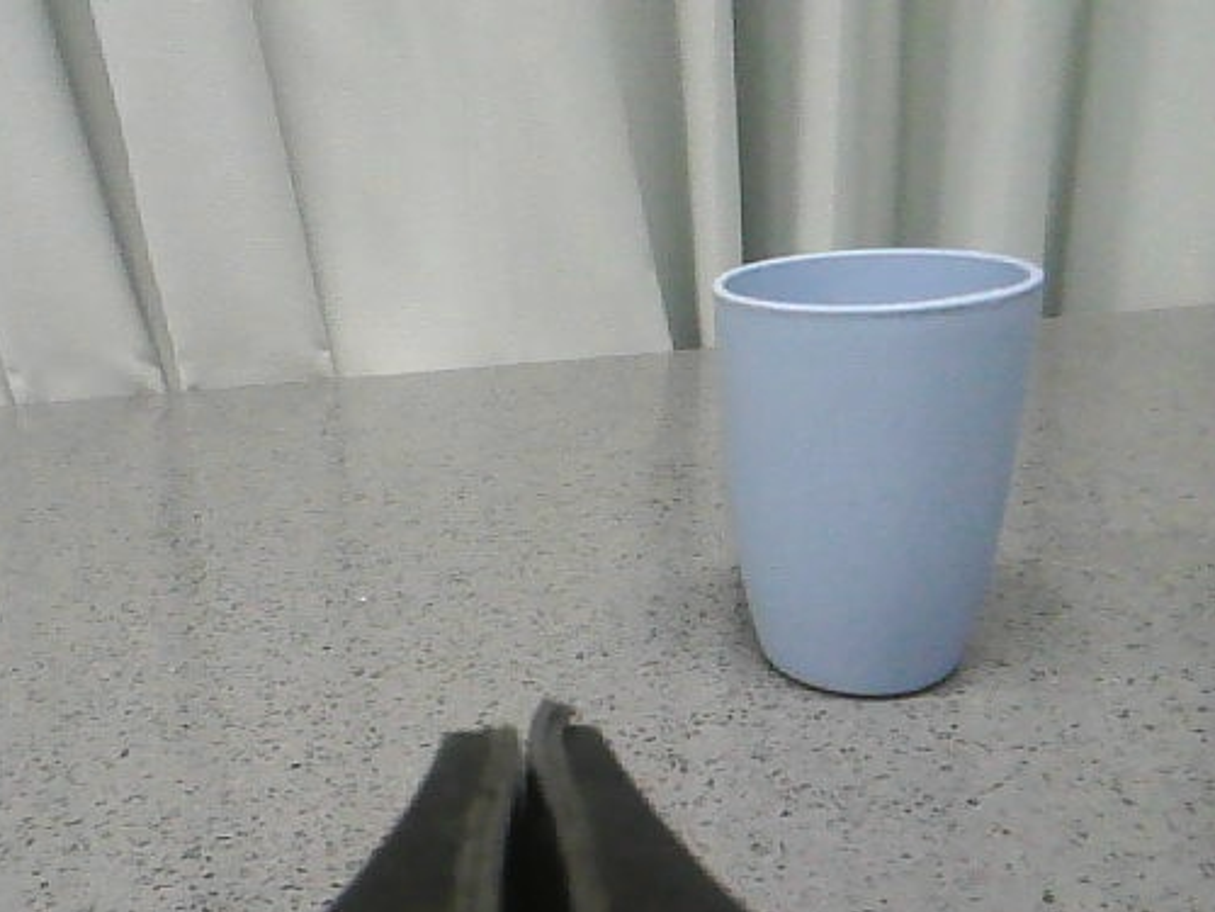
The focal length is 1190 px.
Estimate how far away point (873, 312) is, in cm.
26.0
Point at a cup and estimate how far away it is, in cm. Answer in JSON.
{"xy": [876, 366], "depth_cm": 26.5}
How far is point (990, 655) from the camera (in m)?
0.328
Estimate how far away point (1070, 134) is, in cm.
68.8
